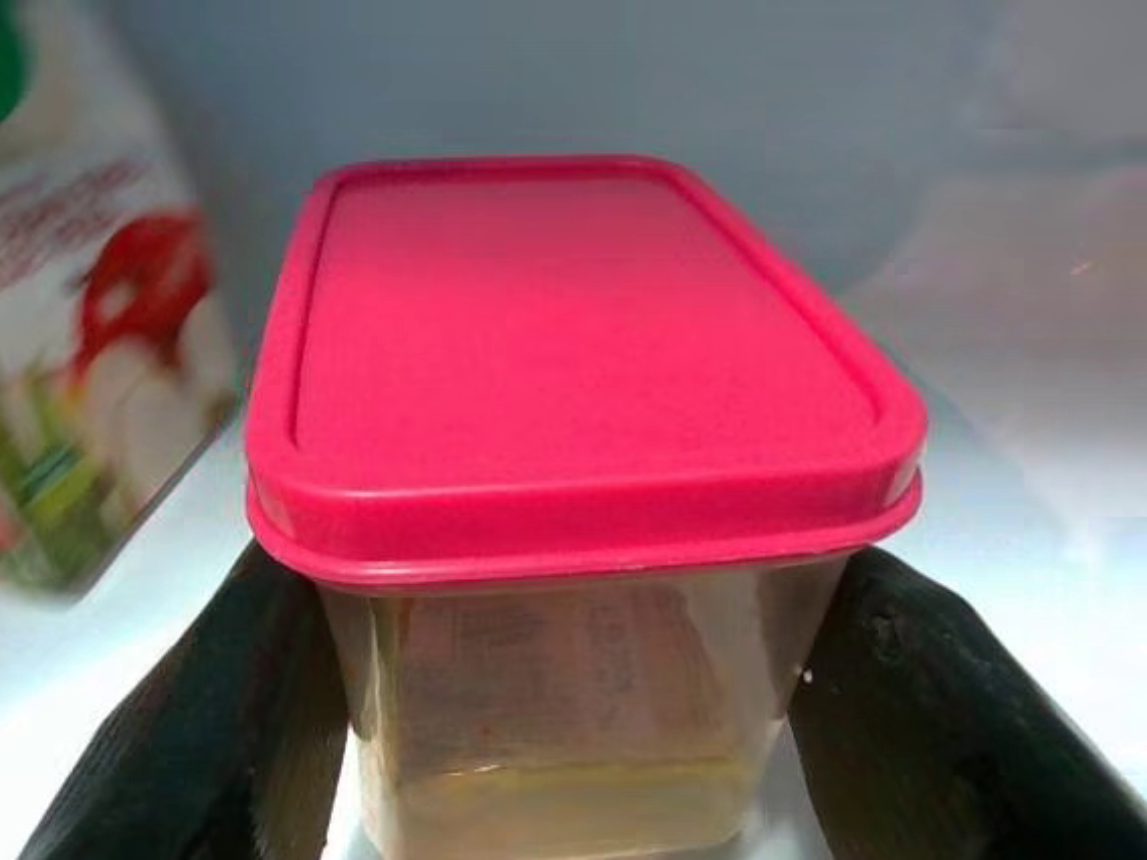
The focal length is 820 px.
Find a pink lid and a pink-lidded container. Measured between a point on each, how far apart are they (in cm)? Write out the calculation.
Pink lid: pixel (540, 368), depth ≈ 8.4 cm
Pink-lidded container: pixel (576, 449), depth ≈ 7.1 cm
Difference in the image plane ≈ 0.9 cm
Depth difference = 8.4 - 7.1 = 1.3 cm
Total distance = √(difference in the image plane² + depth difference²) = √(0.9² + 1.3²) = 1.6 cm
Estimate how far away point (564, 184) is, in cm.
13.2
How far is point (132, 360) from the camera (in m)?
0.156
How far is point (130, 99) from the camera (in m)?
0.144
